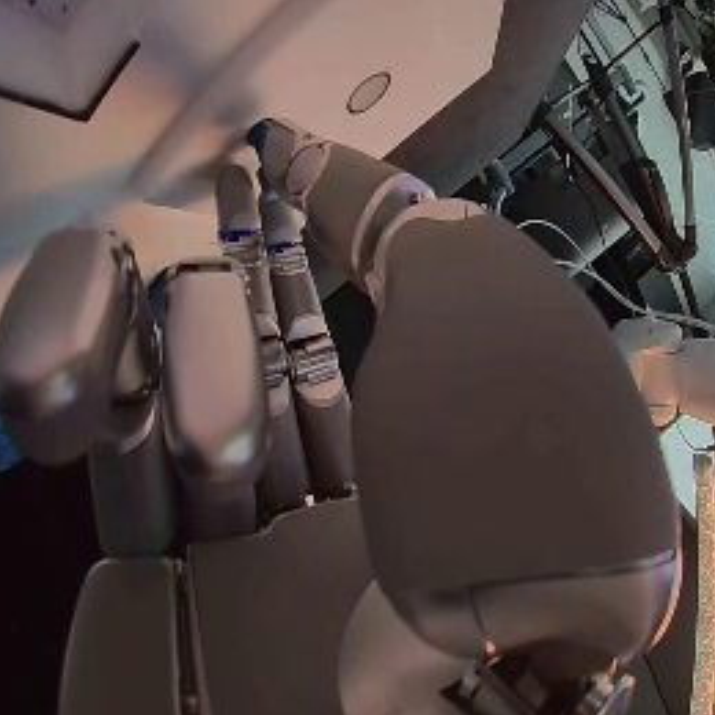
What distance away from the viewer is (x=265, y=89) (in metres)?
0.107

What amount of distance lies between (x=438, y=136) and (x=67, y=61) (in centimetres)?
29.2

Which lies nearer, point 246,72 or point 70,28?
point 70,28

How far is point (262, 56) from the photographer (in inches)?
3.68

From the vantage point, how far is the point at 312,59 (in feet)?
0.353

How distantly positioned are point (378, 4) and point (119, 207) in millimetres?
109

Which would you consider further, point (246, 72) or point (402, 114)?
point (402, 114)

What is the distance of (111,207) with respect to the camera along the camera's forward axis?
11.0 cm

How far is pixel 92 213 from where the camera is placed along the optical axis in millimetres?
105

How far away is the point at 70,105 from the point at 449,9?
0.148m

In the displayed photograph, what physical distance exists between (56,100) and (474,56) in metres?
0.216

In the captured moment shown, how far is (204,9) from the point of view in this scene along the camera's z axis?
0.223ft

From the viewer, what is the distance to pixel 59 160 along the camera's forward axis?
78mm

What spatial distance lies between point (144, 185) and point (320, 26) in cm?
7.5

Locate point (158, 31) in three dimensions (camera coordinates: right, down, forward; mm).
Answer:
(-48, -59, 65)

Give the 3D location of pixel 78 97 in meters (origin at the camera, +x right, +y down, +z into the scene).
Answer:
(-0.054, -0.036, 0.051)

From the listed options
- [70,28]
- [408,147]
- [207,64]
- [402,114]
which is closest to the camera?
[70,28]

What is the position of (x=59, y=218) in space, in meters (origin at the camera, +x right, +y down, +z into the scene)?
(-0.098, -0.032, 0.095)

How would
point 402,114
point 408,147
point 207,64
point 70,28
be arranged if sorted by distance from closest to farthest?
point 70,28
point 207,64
point 402,114
point 408,147

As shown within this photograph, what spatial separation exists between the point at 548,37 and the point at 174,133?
29.2 centimetres

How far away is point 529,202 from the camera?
58.79 inches

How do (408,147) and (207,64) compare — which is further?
(408,147)

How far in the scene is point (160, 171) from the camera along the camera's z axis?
0.366 ft
